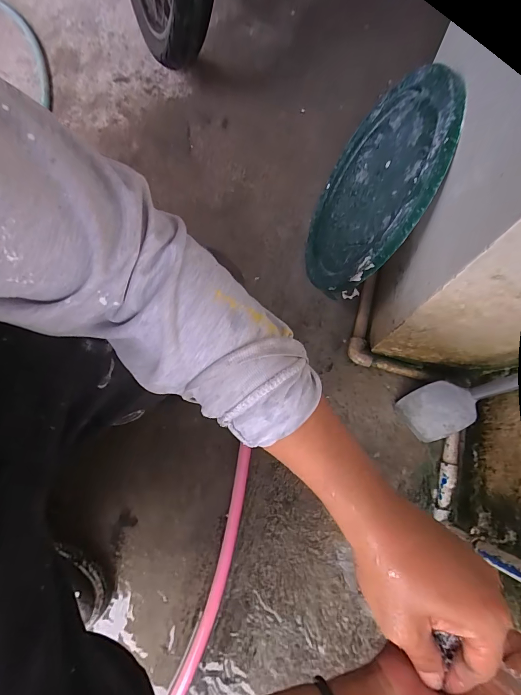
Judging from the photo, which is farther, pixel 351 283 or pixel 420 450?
pixel 420 450

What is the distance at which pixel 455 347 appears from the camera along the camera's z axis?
1.433 ft

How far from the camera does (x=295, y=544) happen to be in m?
0.511

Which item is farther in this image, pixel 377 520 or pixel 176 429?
pixel 176 429

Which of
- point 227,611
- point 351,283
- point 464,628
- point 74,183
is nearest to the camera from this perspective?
point 74,183

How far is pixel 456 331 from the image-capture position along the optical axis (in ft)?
1.274

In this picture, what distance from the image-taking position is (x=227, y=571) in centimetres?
50.5

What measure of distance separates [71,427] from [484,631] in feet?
1.065

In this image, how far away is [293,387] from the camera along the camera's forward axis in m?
0.215

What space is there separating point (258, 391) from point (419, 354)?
364 millimetres

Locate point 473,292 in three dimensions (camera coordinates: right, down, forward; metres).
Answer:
(0.191, -0.049, 0.299)

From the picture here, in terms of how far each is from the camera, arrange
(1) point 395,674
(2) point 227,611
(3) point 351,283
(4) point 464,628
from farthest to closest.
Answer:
(2) point 227,611
(3) point 351,283
(1) point 395,674
(4) point 464,628

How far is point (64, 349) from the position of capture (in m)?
0.264

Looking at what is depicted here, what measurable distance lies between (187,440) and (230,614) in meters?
0.260

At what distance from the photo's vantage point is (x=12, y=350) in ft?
0.819

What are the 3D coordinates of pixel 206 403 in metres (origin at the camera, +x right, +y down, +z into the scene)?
(-0.037, 0.039, 0.230)

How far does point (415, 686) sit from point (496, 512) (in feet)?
0.930

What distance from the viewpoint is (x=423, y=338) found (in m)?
0.429

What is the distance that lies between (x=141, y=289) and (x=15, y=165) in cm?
7.7

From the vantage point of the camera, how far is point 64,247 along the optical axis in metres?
0.158

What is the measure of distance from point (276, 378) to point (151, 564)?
47.5 centimetres

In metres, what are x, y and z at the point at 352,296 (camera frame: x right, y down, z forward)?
(0.165, -0.092, 0.597)

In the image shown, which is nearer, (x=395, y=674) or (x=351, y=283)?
(x=395, y=674)
